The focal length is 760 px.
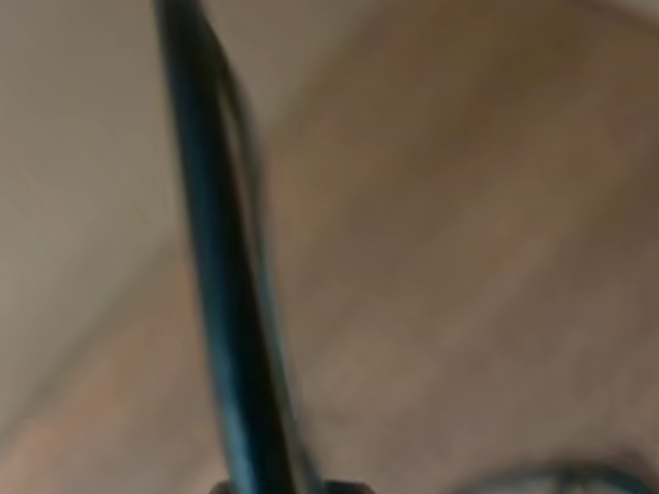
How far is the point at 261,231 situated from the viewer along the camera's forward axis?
48.0 centimetres

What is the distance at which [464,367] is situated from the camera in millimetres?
391

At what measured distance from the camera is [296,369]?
1.419ft

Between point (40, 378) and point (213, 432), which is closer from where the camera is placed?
point (213, 432)

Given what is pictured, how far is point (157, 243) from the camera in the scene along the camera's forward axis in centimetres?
49.7

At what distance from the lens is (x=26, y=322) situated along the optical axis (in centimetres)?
46.5

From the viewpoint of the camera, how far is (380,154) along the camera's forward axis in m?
0.461

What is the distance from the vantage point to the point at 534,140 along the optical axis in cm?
42.0

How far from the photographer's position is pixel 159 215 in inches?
19.03

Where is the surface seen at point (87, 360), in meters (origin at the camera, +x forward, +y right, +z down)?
(0.504, -0.164, 0.076)

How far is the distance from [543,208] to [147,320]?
25.9 cm

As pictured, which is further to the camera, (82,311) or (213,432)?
(82,311)

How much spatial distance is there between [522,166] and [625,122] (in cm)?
5.6

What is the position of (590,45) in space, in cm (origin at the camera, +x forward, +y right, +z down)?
(42.6, 14.5, -11.2)

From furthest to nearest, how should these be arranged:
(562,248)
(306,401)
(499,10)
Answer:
(499,10) > (306,401) > (562,248)

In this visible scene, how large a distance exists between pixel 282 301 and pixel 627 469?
0.207 meters

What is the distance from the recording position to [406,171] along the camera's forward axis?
44.9 centimetres

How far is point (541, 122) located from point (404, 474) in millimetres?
203

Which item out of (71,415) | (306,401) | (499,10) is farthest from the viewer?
(71,415)

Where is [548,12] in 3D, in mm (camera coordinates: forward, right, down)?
(445, 127, -137)

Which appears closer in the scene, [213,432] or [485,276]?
[485,276]

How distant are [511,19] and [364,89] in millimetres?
98

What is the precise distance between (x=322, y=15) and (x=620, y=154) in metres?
0.197
